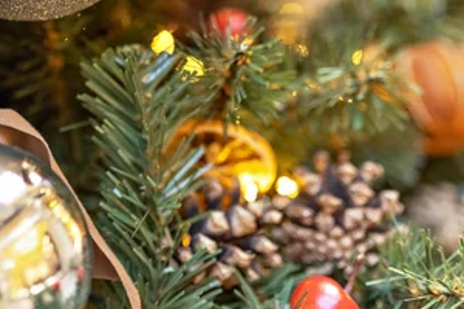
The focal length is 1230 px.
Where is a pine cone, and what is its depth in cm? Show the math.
Pixel: (337, 215)
Endpoints: (288, 260), (382, 175)
Size in pixels = sqrt((382 - 288)^2 + (260 - 175)^2) = 127 px
True size: about 5.0 cm
Distance from the camera = focal length * true size / size in pixels = 1230 * 5.0 / 127 = 48.4 cm
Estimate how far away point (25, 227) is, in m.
0.336
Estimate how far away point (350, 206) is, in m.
0.494
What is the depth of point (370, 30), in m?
0.602
